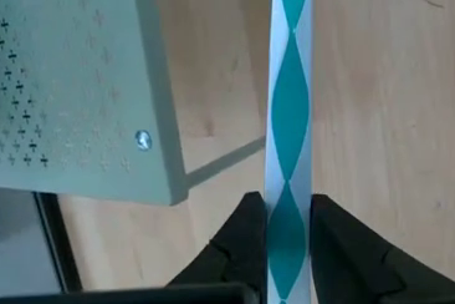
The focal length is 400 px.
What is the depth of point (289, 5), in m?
0.094
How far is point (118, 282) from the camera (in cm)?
48.5
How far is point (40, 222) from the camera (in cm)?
49.7
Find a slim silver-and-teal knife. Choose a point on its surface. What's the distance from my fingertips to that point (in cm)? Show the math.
Where the fingertips would meet: at (289, 209), depth ≈ 11.0 cm
Slim silver-and-teal knife: at (289, 59), depth ≈ 9.7 cm
Ahead = object depth − fingertip depth = 9.7 − 11.0 = -1.3 cm
Right of the fingertips ≈ -0.1 cm
Down from the fingertips ≈ -3.8 cm
Straight-line distance = √(ahead² + right² + down²) = √((-1.3)² + (-0.1)² + (-3.8)²) = 4.0 cm
